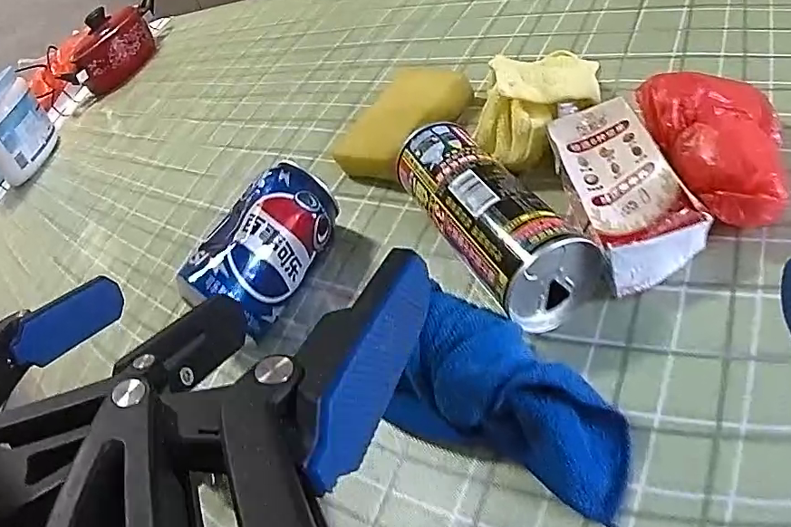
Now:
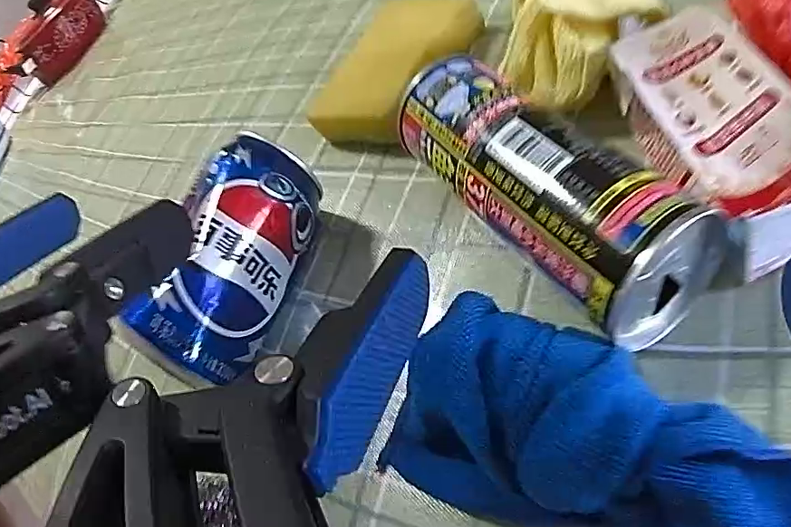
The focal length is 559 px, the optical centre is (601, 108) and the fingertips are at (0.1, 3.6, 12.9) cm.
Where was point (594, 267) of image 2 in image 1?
[499, 267]
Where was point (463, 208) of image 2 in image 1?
[435, 228]
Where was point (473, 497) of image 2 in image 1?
[410, 419]
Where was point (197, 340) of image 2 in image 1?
[237, 298]
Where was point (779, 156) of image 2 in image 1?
[649, 209]
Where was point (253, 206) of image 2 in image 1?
[288, 212]
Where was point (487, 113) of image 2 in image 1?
[453, 164]
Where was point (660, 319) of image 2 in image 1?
[553, 314]
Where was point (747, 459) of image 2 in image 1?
[577, 402]
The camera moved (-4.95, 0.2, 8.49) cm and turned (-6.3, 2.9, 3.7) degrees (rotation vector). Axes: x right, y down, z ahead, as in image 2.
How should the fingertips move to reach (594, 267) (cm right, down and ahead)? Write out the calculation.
Match in image 1: (499, 267)
Lens distortion: small
Corrected for the turn = (499, 267) rotated by (6.3, -2.9, -3.7) degrees = (481, 211)
Shift in x = 481 - 594 = -113 px
Pixels from centre = 481 - 601 = -120 px
Depth = (focal length * move right - pixels from centre * move ahead) / shift = (559 * (-4.95) - (-120) * 8.49) / (-113) = (-2767.05 - (-1018.8)) / (-113) = -1748.25 / (-113) = 15.5 cm
Right of the camera ~ -0.2 cm
Down from the camera ~ 4.6 cm
From the fingertips = (right, down, depth) - fingertips = (-0.2, 4.6, 15.5) - (0.1, 3.6, 12.9) = (-0.3, 1.0, 2.6) cm
Between the fingers? no
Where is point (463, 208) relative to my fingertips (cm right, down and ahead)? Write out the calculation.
Match in image 1: (435, 228)
Lens distortion: too large to triangulate
Depth ~ 23.2 cm
Right of the camera ~ -5.9 cm
Down from the camera ~ 4.3 cm
From the fingertips = (right, down, depth) - fingertips = (-5.9, 4.3, 23.2) - (0.1, 3.6, 12.9) = (-6.0, 0.7, 10.3) cm
Between the fingers? no
